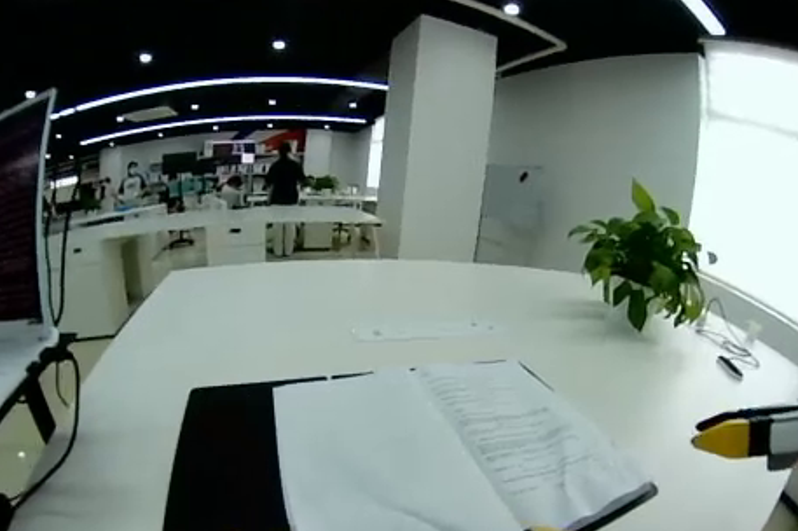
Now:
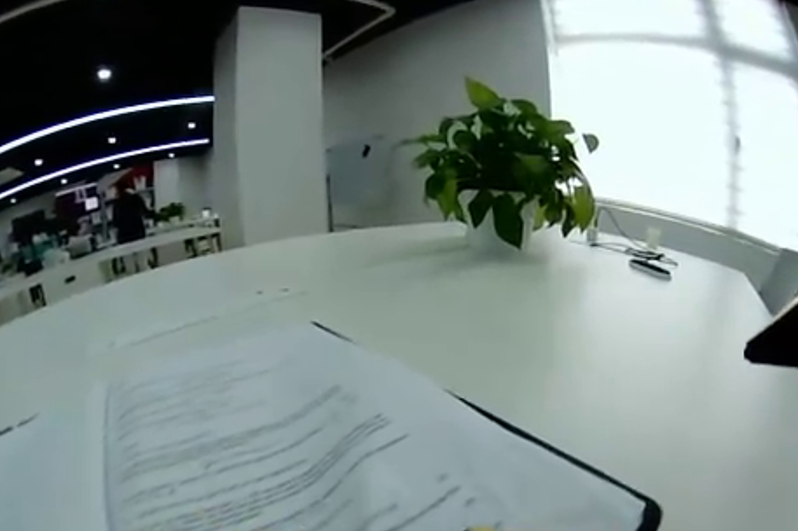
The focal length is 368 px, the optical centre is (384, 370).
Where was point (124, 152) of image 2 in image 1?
[282, 115]
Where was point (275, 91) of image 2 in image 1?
[448, 103]
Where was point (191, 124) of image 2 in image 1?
[352, 104]
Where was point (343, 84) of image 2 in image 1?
[507, 104]
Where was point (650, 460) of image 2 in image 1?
[664, 473]
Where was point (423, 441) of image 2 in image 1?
[582, 437]
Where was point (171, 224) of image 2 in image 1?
[324, 195]
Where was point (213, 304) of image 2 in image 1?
[443, 323]
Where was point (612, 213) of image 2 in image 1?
[721, 297]
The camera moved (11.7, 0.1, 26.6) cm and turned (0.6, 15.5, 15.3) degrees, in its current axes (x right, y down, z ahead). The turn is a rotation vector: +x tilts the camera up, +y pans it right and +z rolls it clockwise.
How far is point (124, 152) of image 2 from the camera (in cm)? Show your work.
Match in image 1: (282, 115)
Lens distortion: too large to triangulate
Depth ≈ 421.0 cm
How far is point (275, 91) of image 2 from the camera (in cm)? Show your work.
Match in image 1: (448, 103)
Lens distortion: too large to triangulate
Depth ≈ 205.8 cm
